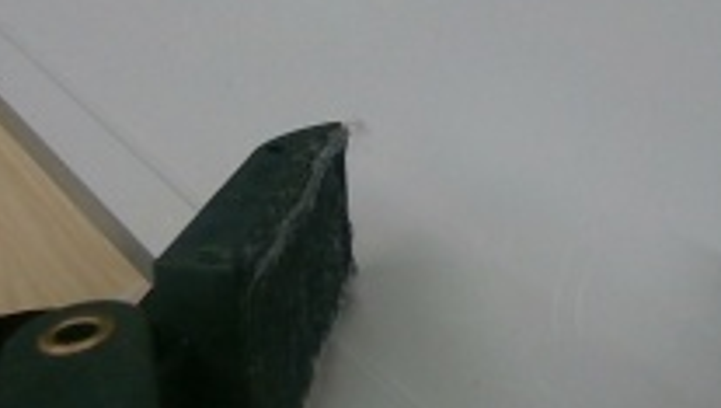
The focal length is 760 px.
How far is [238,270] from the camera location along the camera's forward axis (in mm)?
68

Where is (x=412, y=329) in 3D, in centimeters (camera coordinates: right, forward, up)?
(0.7, 9.3, -1.5)

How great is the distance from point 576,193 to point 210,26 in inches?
3.80

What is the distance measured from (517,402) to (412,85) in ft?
0.252

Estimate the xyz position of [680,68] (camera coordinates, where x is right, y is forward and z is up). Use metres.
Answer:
(0.064, 0.143, 0.027)

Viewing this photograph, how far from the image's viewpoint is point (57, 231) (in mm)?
380

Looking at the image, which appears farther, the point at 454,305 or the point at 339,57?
the point at 339,57

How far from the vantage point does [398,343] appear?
0.301 feet

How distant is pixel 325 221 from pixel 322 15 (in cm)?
9.5

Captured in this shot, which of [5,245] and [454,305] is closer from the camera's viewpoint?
[454,305]

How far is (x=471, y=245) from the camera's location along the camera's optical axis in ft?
0.331

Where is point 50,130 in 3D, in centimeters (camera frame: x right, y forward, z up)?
(-4.8, 13.2, 1.2)

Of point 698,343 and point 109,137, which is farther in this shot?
point 109,137

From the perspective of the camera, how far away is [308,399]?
0.085 meters

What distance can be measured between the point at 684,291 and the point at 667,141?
38 millimetres

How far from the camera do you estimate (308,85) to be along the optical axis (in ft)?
0.487

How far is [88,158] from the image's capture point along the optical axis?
12.2 centimetres

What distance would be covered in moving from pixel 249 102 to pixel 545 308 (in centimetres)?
7.3

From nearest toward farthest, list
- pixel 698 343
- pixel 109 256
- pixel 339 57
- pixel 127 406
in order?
pixel 127 406
pixel 698 343
pixel 339 57
pixel 109 256

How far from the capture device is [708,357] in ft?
0.276

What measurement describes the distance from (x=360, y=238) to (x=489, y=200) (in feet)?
0.066

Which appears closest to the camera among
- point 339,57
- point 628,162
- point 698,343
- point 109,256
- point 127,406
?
point 127,406

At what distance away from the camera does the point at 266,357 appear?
2.87 inches
